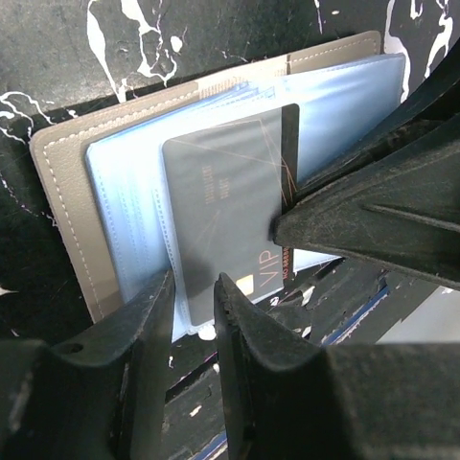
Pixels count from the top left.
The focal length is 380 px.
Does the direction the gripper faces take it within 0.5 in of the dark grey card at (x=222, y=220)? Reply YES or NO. NO
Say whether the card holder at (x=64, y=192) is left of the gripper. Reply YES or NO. YES
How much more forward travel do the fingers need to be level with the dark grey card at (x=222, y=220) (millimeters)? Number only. 13
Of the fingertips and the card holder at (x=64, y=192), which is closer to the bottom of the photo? the fingertips
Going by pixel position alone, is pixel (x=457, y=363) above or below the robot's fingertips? below
